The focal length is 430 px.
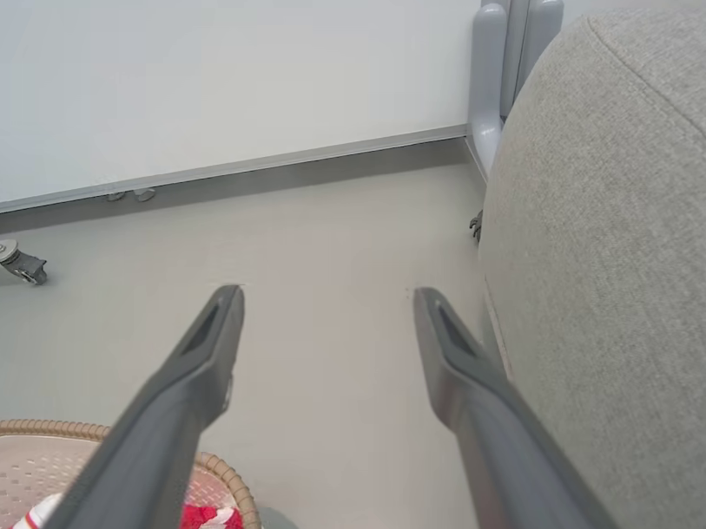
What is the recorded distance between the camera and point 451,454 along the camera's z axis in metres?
0.410

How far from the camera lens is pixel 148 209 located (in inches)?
29.06

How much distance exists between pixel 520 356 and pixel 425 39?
43.6 cm

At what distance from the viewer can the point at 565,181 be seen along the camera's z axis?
230mm

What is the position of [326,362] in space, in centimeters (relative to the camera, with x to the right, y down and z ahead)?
(-3.1, 11.4, 49.0)

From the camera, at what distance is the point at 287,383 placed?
1.566ft

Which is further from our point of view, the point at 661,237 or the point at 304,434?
the point at 304,434

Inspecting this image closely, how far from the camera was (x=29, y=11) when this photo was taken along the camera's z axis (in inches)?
18.83

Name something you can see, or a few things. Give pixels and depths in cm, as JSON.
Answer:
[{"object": "basket", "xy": [18, 472], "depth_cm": 33.7}, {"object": "grey post", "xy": [509, 40], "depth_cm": 55.8}, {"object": "seat", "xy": [695, 257], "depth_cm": 15.7}]

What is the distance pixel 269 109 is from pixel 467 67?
0.277 meters

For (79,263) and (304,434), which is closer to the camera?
(304,434)

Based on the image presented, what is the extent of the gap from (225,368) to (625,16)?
281 mm

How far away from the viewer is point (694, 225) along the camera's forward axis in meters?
0.161

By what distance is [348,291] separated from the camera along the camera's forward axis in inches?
21.83

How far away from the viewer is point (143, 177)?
2.189 feet

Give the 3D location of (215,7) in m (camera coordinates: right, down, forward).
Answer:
(-0.167, -0.316, 0.501)

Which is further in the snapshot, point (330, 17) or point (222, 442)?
point (330, 17)

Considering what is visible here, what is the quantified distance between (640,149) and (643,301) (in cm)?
6.8
